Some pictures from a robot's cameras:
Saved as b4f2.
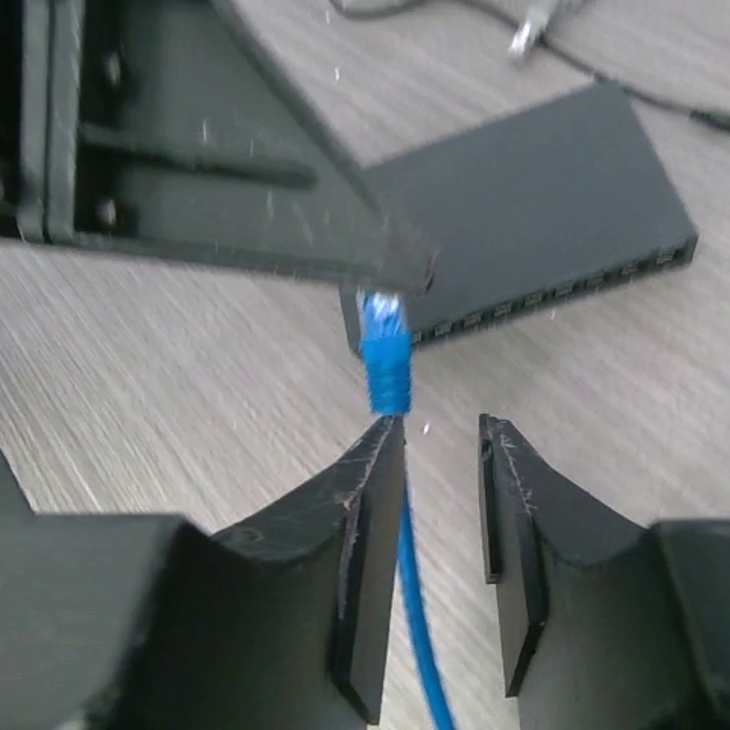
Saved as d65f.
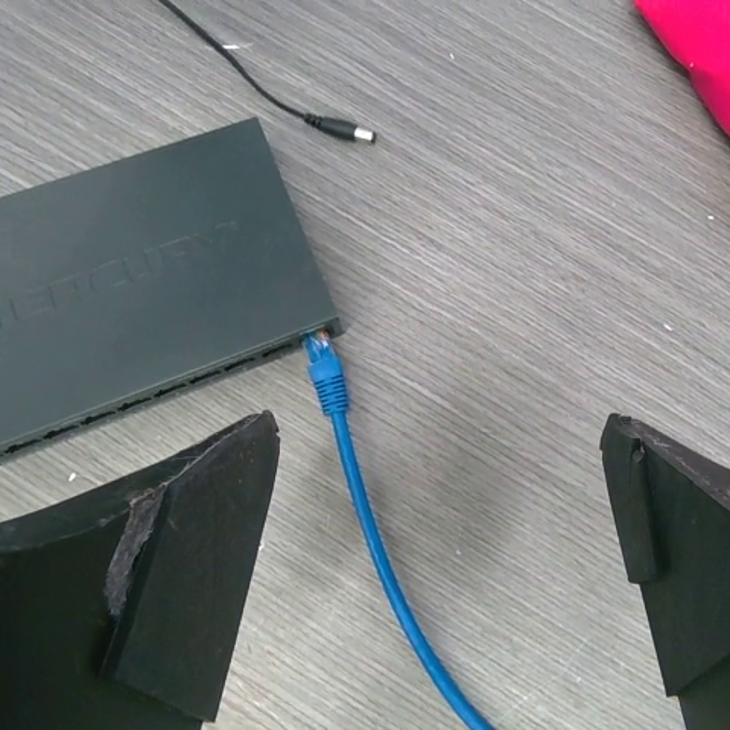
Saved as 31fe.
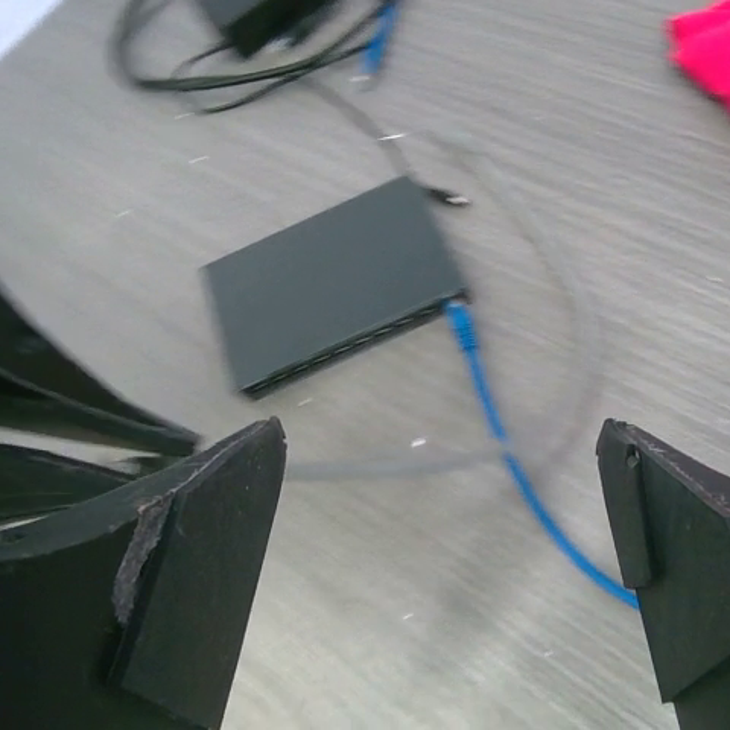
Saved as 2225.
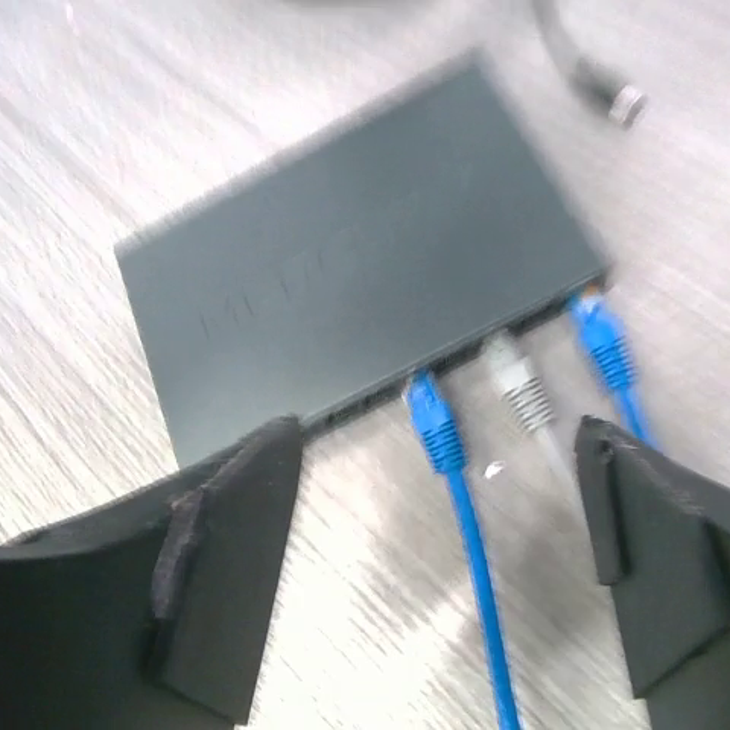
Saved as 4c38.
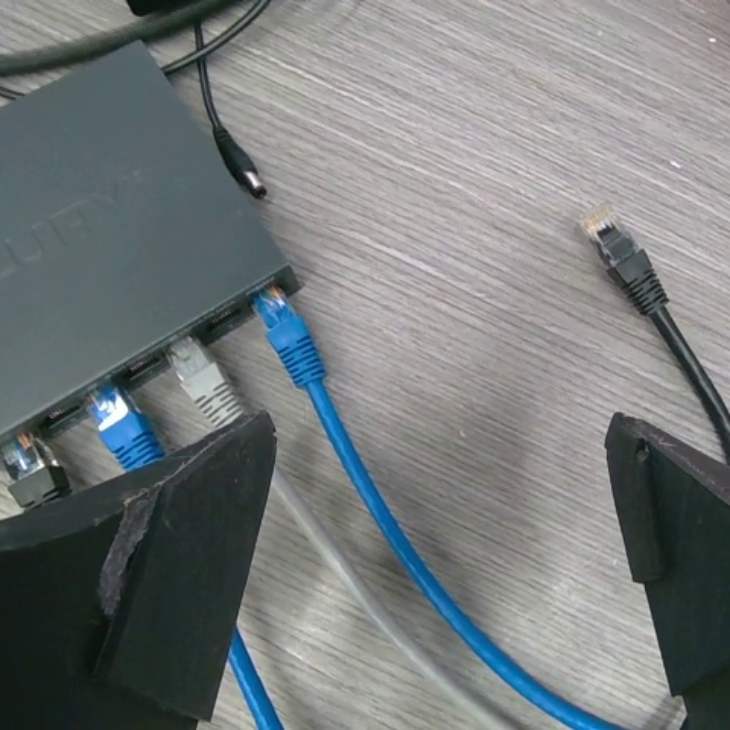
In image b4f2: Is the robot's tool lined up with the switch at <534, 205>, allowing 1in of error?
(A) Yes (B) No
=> (B) No
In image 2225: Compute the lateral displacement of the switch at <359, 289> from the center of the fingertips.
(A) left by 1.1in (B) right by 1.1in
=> (A) left by 1.1in
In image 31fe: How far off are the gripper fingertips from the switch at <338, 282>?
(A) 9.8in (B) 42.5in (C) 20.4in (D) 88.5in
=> (A) 9.8in
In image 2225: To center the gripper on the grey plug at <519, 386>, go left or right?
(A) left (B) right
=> (B) right
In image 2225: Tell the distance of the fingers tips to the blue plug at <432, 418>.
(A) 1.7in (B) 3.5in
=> (A) 1.7in
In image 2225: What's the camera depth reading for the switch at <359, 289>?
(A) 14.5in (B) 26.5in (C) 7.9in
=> (C) 7.9in
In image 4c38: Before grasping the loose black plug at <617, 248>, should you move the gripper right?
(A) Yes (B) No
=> (A) Yes
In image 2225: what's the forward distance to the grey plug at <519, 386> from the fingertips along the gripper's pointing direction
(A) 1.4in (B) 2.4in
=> (A) 1.4in
